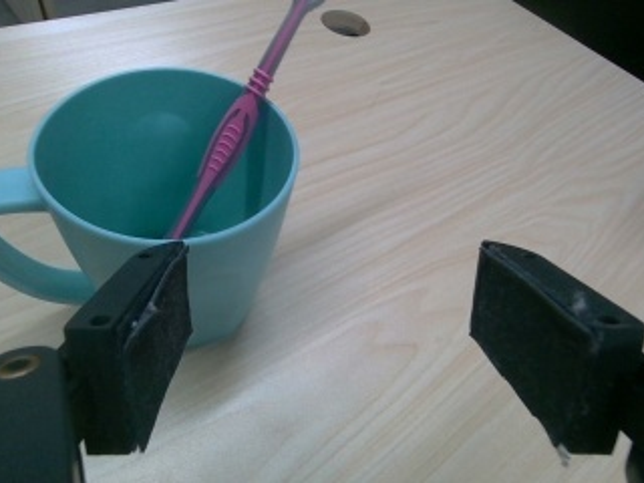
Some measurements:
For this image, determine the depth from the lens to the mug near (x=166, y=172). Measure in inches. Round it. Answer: Its depth is about 8 inches.
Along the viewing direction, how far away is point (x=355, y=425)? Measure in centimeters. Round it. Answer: Around 20 centimeters.
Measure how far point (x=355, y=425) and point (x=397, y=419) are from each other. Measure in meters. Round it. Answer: That's roughly 0.02 meters.
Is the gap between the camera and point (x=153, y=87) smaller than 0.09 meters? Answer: No
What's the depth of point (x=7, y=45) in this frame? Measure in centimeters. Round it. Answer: I'd say 30 centimeters.
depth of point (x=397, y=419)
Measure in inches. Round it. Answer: It's 8 inches away.
